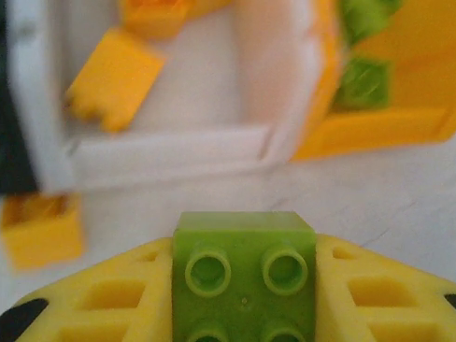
Question: Does the green lego seen at <244, 266> sit sideways between the yellow brick seen at <116, 79> and the image's left edge?
Answer: no

Question: First claim: the green lego seen at <244, 266> is not nearer the camera than the yellow brick seen at <116, 79>. Second claim: the yellow brick seen at <116, 79> is not nearer the camera than the green lego seen at <244, 266>. Which is accurate, the second claim or the first claim?
Answer: the second claim

Question: With y growing downward, would a filter keeping objects whose y is smaller than the y of the green lego seen at <244, 266> keep the yellow brick seen at <116, 79>?
Answer: yes

Question: Suppose the yellow brick seen at <116, 79> is centered in the frame; which way should the camera turn to center the green lego seen at <244, 266> instead, right or left?
Answer: right

Question: Judging sizes from this photo as if everything were the same distance away, would you overestimate or underestimate the size of the yellow brick seen at <116, 79> relative to the green lego seen at <244, 266>?
Answer: underestimate

